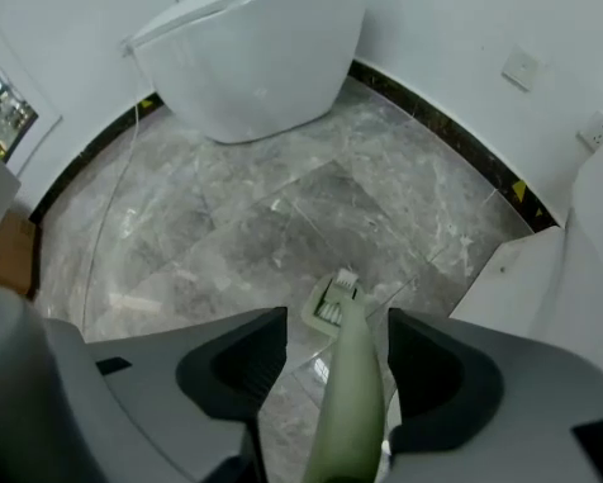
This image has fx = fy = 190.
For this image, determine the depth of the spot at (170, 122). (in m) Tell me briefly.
Depth: 0.747 m.
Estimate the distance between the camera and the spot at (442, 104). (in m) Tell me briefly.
About 0.417 m from the camera.
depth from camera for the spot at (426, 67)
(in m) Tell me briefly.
Estimated at 0.376 m.
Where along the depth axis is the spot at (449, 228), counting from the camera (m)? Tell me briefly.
Looks like 0.415 m.
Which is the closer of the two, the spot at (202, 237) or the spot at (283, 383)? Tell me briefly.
That's the spot at (283, 383).
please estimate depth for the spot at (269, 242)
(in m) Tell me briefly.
About 0.482 m.
